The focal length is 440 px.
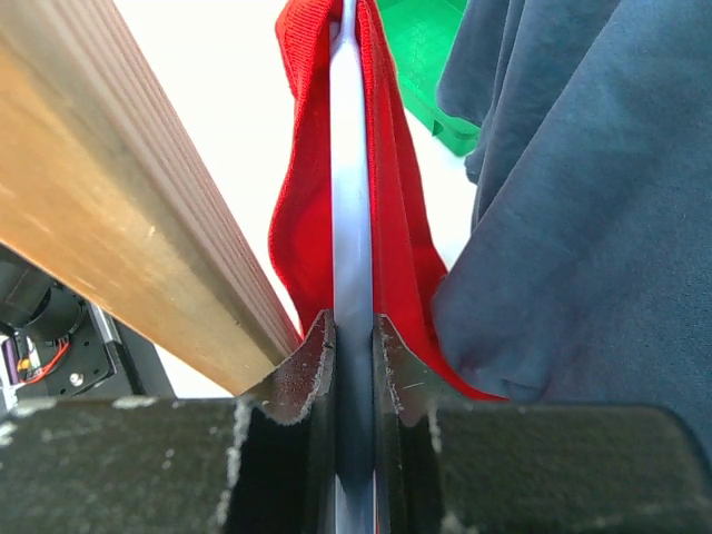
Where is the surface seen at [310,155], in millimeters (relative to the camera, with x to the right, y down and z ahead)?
(-19, -43, 161)

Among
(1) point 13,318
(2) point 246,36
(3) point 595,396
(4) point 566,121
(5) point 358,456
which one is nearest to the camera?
(5) point 358,456

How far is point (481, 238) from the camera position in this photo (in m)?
0.232

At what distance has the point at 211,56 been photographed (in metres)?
0.702

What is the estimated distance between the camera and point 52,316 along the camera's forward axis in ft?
1.607

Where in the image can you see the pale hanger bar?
[350,167]

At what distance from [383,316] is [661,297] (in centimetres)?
8.9

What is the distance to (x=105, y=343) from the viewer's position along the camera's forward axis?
51.7 centimetres

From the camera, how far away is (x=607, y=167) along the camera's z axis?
6.21 inches

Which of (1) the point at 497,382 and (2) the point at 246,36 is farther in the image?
(2) the point at 246,36

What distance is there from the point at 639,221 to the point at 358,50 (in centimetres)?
11.4

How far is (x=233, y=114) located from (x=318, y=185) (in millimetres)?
601

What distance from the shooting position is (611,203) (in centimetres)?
16.3

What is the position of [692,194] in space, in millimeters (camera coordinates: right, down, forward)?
(93, -21, 121)

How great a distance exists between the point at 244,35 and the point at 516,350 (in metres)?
0.679

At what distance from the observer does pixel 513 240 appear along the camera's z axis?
21.6 cm

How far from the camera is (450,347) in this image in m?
0.311

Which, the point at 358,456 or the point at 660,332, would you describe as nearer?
the point at 358,456
